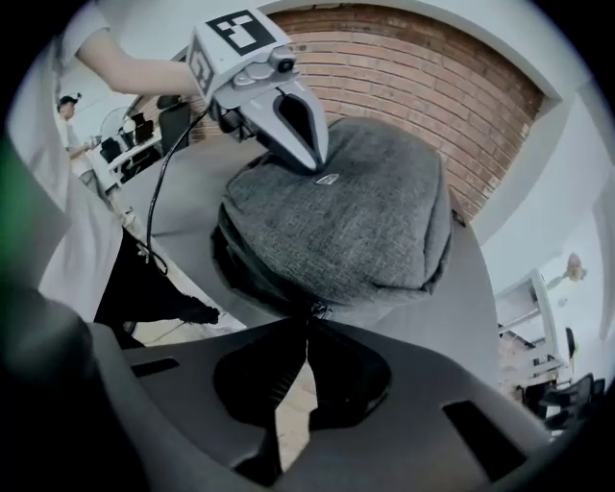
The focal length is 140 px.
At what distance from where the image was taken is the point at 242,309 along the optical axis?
0.478 ft

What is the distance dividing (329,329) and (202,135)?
1.66m

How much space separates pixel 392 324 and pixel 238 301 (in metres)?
0.18

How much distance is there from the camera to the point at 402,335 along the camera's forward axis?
13.4 cm

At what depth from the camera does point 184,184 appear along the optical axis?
28.8cm

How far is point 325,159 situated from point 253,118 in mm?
86

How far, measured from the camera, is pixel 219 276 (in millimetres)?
161

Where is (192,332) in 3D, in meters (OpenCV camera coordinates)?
(-0.782, 0.581, 0.740)

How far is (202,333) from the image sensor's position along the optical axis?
0.74m

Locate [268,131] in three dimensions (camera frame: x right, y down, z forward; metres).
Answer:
(-0.038, -0.111, 0.115)

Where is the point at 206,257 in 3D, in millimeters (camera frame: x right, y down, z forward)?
(-144, 14, 179)

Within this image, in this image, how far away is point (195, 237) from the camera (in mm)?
197

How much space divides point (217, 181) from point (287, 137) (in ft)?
0.89

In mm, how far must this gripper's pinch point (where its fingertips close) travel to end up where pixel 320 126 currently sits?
194

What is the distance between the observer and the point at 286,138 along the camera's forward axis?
124mm

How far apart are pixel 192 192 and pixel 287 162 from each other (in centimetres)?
27.6

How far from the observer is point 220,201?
255 millimetres

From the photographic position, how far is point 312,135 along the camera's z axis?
0.14 meters

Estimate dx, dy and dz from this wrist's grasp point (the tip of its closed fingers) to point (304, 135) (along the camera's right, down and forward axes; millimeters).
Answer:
(2, -178, 33)
